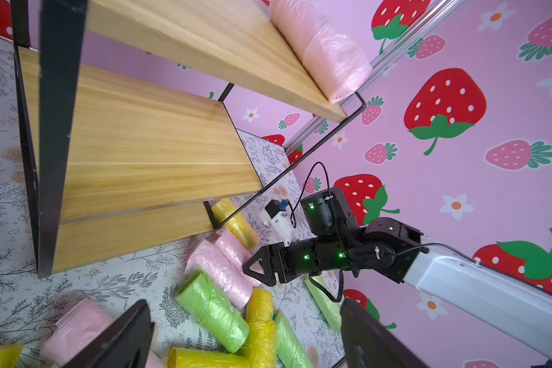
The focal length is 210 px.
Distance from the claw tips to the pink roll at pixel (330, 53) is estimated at 9.5in.
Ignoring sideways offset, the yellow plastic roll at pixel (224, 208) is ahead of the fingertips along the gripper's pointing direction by 13.6in.
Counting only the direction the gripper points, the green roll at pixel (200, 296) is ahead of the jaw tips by 6.7in.
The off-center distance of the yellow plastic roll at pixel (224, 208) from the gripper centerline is 2.3in to the left.
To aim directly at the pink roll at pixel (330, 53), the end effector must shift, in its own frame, up.
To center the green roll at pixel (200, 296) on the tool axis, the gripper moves 3.2in to the left and 8.4in down.
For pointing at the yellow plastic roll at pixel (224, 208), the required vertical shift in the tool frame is down.
